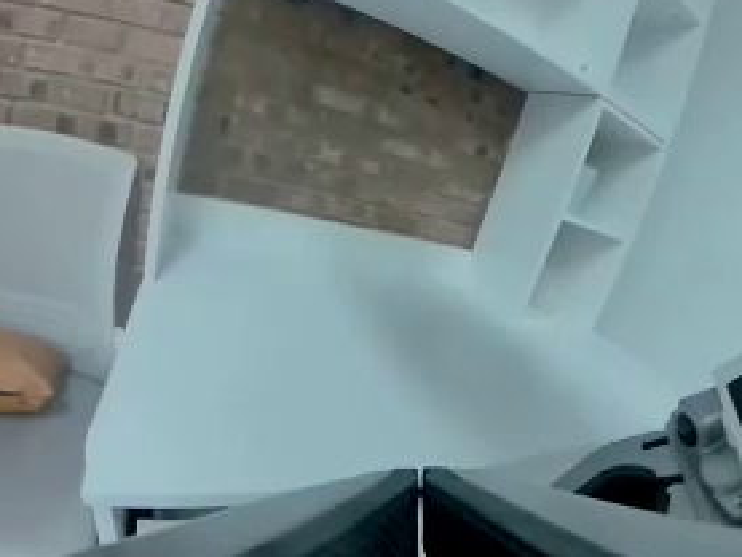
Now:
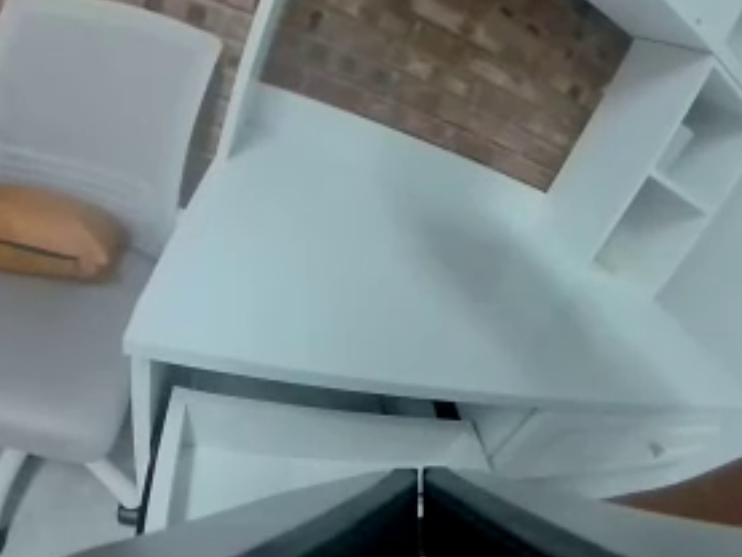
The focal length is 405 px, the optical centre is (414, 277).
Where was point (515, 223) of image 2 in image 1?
[450, 285]
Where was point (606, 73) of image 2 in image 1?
[508, 128]
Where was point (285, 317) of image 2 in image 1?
[235, 435]
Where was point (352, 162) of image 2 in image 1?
[279, 257]
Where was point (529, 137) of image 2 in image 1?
[446, 201]
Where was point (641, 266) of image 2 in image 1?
[575, 301]
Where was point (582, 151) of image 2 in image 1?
[498, 205]
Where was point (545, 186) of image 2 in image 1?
[469, 243]
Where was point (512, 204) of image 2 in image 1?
[443, 268]
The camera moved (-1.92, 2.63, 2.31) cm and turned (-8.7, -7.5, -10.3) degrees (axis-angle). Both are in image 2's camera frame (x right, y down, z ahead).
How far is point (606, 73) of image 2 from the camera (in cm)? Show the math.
Match in image 1: (508, 128)
Lens distortion: too large to triangulate
Depth ≈ 88.2 cm
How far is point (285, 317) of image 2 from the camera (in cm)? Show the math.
Match in image 1: (235, 435)
Lens distortion: too large to triangulate
Depth ≈ 33.6 cm
